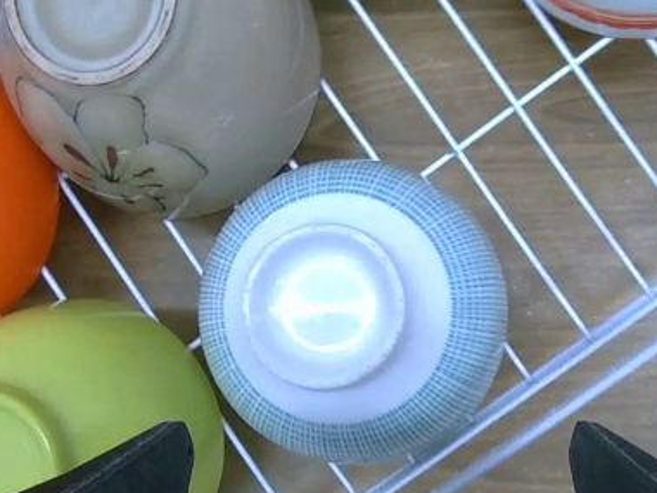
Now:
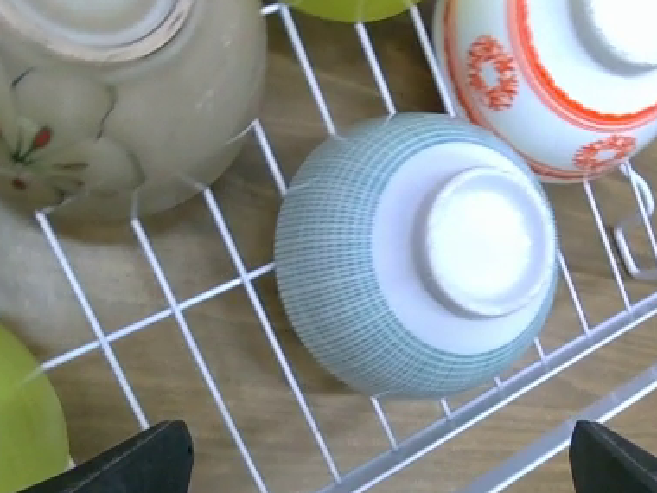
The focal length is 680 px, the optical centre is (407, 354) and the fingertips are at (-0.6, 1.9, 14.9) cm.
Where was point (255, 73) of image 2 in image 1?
[295, 44]
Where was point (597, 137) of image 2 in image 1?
out of view
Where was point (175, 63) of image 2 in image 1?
[178, 56]
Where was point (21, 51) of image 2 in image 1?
[65, 91]
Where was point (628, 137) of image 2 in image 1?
out of view
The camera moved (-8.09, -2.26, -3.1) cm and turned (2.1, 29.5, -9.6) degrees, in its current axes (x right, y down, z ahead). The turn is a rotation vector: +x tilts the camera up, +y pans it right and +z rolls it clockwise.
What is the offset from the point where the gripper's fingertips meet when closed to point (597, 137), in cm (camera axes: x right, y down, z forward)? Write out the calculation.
Same point in image 1: out of view, so can't triangulate
Depth ≈ 26.0 cm
Right of the camera = (x - centre x) · depth / focal length = (597 - 407) · 26.0 / 680 = 7.3 cm
Down from the camera = (y - centre y) · depth / focal length = (137 - 354) · 26.0 / 680 = -8.3 cm
From the fingertips = (right, down, depth) - fingertips = (7.3, -8.3, 26.0) - (-0.6, 1.9, 14.9) = (7.9, -10.2, 11.1) cm
Is that point where the fingertips would close? no
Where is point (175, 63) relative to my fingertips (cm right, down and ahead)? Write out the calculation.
Same point in image 1: (178, 56)
Lens distortion: small
Corrected for the turn = (178, 56) rotated by (-2.1, -29.5, 9.6) degrees = (-251, -102)
Parallax in x = -251 - 175 = -426 px
Pixels from centre = -251 - 407 = -658 px
Depth = (focal length · move right - pixels from centre · move ahead) / parallax = (680 · (-8.09) - (-658) · (-3.1)) / (-426) = (-5501.2 - 2039.8) / (-426) = -7541 / (-426) = 17.7 cm
Right of the camera = (x - centre x) · depth / focal length = (175 - 407) · 17.7 / 680 = -6.0 cm
Down from the camera = (y - centre y) · depth / focal length = (63 - 354) · 17.7 / 680 = -7.6 cm
From the fingertips = (right, down, depth) - fingertips = (-6.0, -7.6, 17.7) - (-0.6, 1.9, 14.9) = (-5.4, -9.5, 2.8) cm
Is that point where the fingertips would close? no
